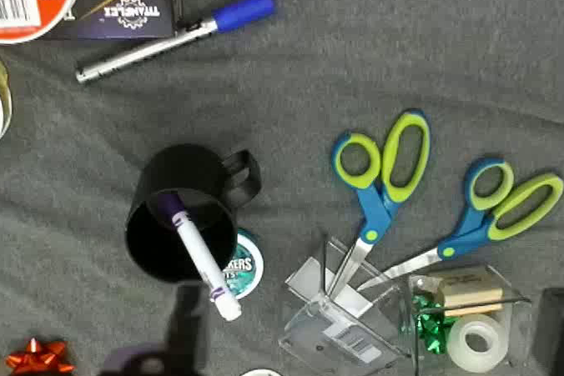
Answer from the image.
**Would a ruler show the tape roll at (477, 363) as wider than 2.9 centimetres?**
yes

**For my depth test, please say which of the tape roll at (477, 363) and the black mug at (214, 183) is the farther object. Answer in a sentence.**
Of the two, the tape roll at (477, 363) and the black mug at (214, 183), the farther is the tape roll.

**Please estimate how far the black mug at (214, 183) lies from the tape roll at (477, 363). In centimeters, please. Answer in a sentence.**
As the crow flies, the black mug at (214, 183) to the tape roll at (477, 363) is 29.9 centimetres.

